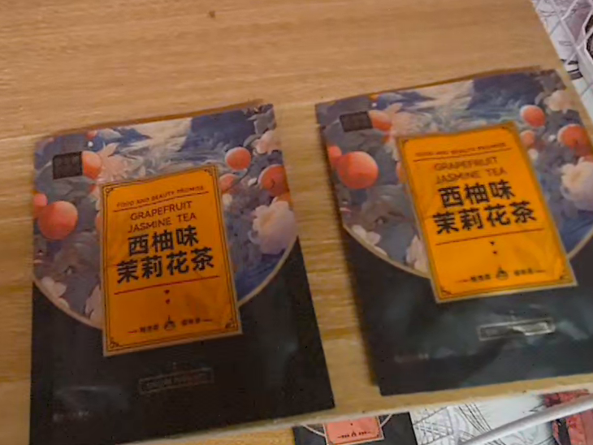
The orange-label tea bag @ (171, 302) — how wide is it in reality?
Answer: 3.7cm
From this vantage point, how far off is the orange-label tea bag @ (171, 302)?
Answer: 15.5cm
